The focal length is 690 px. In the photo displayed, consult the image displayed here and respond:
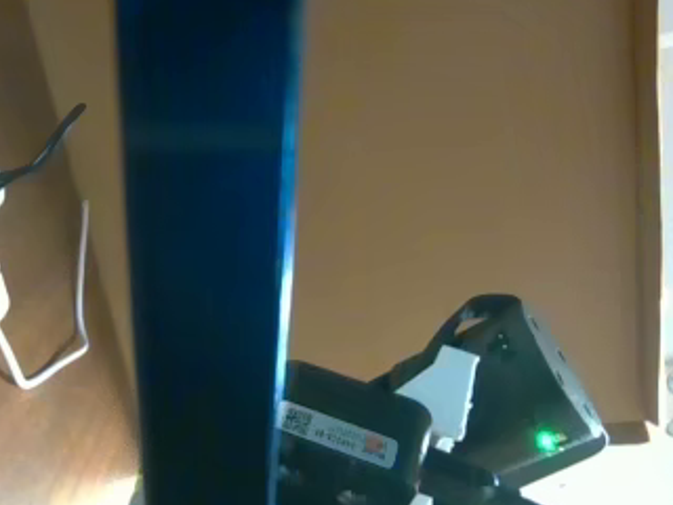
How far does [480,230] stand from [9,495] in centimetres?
68.6

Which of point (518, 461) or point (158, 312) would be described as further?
point (518, 461)

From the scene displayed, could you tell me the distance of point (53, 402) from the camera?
2.470ft

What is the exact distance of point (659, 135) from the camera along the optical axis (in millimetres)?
953

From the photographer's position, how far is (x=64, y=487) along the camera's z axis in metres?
0.74

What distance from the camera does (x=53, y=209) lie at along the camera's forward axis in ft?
2.82

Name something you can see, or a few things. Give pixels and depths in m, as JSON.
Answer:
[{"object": "dark blue edge-on bar", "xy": [213, 272], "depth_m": 0.048}]

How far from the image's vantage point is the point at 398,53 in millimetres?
923

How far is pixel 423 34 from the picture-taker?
0.92m

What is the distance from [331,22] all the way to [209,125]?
0.91m

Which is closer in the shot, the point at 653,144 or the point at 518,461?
the point at 518,461

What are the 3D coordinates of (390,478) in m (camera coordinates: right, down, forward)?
(0.013, 0.055, 0.168)

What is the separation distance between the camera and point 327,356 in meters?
1.00

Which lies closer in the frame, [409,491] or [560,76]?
[409,491]

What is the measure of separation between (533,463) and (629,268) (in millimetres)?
824

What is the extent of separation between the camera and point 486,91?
3.101 ft

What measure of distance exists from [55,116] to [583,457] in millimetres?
872

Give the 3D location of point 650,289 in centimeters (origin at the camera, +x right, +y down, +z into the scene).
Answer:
(42.4, 5.3, 100.7)
